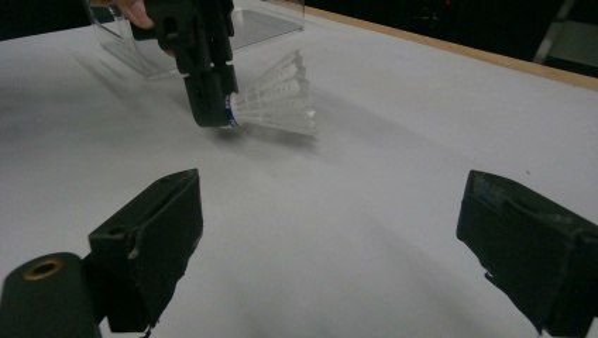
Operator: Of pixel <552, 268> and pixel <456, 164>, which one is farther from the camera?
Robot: Pixel <456, 164>.
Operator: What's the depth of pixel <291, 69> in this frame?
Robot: 0.211 m.
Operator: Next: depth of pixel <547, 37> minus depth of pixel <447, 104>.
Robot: 0.707 m.
